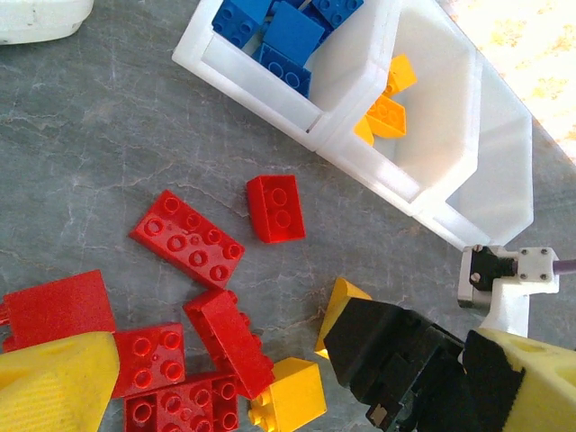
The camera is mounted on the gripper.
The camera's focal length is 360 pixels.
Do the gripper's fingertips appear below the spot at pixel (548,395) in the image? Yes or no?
no

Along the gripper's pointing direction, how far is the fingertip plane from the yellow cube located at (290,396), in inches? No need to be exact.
3 inches

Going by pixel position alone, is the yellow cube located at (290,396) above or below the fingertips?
below

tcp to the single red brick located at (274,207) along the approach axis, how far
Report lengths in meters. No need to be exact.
0.16 meters

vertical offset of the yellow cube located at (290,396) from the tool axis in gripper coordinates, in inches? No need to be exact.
5 inches down

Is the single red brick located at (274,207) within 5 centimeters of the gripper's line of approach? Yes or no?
yes

